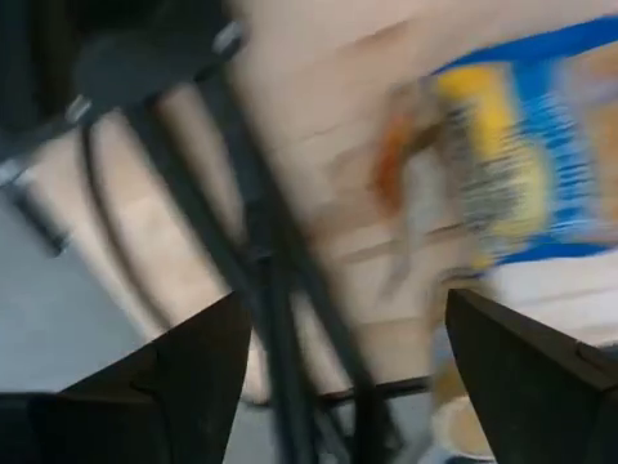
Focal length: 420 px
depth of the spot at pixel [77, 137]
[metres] 0.292
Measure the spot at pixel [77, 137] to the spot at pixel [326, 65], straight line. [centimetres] 18.0
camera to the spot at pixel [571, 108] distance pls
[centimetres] 19.6
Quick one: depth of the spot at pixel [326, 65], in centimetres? 24.6
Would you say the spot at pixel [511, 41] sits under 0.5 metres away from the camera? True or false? true
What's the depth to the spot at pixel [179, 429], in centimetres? 6.3
